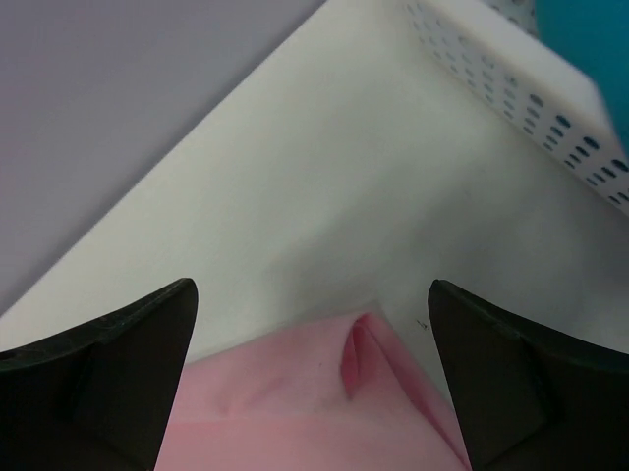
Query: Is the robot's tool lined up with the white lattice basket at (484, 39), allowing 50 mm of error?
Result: no
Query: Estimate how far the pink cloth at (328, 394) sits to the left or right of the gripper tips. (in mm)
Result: right 11 mm
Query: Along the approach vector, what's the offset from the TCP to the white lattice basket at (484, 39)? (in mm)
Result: ~40 mm
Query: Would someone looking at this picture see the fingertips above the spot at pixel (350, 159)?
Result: no
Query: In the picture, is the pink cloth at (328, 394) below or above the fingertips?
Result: below
